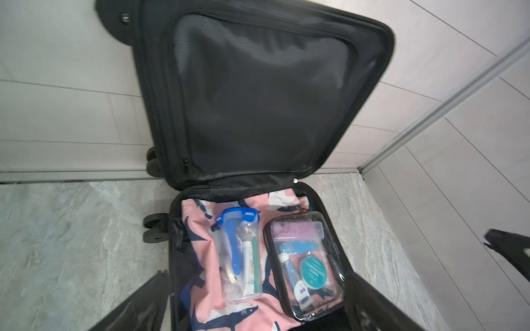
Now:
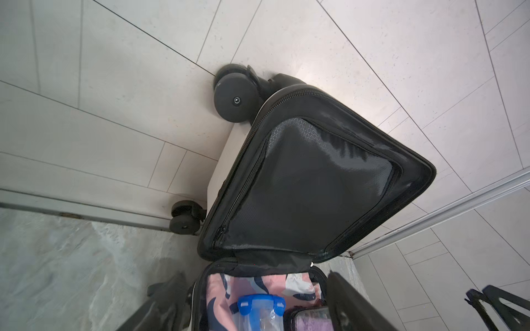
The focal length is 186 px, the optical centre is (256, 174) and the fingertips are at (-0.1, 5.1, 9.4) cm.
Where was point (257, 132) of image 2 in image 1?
[146, 46]
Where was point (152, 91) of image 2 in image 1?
[60, 41]
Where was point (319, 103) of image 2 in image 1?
out of view
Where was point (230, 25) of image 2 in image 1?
out of view
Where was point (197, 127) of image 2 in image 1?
[125, 67]
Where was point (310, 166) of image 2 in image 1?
[237, 72]
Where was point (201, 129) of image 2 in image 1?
[130, 69]
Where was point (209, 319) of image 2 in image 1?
[188, 232]
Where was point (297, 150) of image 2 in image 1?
[212, 57]
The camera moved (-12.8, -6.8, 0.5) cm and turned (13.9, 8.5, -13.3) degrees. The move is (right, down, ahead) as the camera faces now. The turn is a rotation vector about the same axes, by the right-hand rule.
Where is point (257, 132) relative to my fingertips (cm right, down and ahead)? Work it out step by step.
Match in image 1: (146, 46)
Lens distortion: small
With the camera's turn undone = (146, 46) rotated by (-13.9, -8.5, 13.3) degrees = (152, 74)
Shift in x = 152 − 257 = -105 px
Pixels from centre = 152 − 256 = -104 px
Depth = (focal length × move right − pixels from centre × move ahead) / shift = (186 × (-12.8) − (-104) × 0.5) / (-105) = (-2380.8 − (-52)) / (-105) = -2328.8 / (-105) = 22.2 cm
Right of the camera ≈ 0.1 cm
Down from the camera ≈ -4.7 cm
Offset = (right, down, depth) − fingertips = (0.1, -4.7, 22.2) − (-0.1, 5.1, 9.4) = (0.2, -9.8, 12.8) cm
Between the fingers? no
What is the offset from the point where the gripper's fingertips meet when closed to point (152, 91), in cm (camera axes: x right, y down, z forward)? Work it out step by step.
Match in image 1: (60, 41)
Lens distortion: small
With the camera's turn undone = (60, 41) rotated by (-13.9, -8.5, 13.3) degrees = (66, 44)
Shift in x = 66 − 152 = -86 px
Pixels from centre = 66 − 256 = -190 px
Depth = (focal length × move right − pixels from centre × move ahead) / shift = (186 × (-12.8) − (-190) × 0.5) / (-86) = (-2380.8 − (-95)) / (-86) = -2285.8 / (-86) = 26.6 cm
Right of the camera ≈ -15.0 cm
Down from the camera ≈ -11.1 cm
Offset = (right, down, depth) − fingertips = (-15.0, -11.1, 26.6) − (-0.1, 5.1, 9.4) = (-14.9, -16.2, 17.2) cm
Between the fingers? no
